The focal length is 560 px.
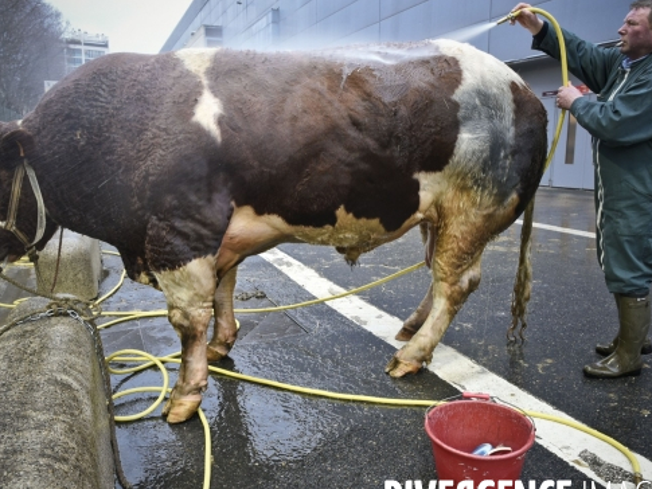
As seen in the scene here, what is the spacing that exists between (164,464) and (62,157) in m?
1.57

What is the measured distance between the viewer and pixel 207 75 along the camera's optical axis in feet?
9.45

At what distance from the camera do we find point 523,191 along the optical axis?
3386 millimetres

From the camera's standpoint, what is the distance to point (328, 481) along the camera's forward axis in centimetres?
240

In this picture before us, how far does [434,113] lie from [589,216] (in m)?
7.81

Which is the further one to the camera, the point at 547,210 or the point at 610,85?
the point at 547,210

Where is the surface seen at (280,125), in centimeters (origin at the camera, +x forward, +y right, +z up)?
(284, -23, 60)

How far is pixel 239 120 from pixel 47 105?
962 millimetres

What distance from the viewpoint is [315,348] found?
3.89 metres

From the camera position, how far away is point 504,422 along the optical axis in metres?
2.34

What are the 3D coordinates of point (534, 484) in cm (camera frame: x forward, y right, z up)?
(233, 88, -101)

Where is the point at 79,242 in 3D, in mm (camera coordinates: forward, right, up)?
(4973, -2188, 17)

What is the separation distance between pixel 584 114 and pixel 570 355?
1.56 metres

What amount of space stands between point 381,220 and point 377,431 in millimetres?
1159

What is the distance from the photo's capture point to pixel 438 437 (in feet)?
7.73

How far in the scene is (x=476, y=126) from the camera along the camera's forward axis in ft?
10.2

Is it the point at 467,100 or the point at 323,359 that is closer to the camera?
the point at 467,100

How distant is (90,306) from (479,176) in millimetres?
2341

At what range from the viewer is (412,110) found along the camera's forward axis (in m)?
3.02

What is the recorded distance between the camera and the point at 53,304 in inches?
109

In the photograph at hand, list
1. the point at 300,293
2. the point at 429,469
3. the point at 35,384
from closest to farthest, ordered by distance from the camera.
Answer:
the point at 35,384 < the point at 429,469 < the point at 300,293

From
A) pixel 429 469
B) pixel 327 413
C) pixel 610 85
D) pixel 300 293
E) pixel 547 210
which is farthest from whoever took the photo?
pixel 547 210

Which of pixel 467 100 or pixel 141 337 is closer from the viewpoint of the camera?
pixel 467 100
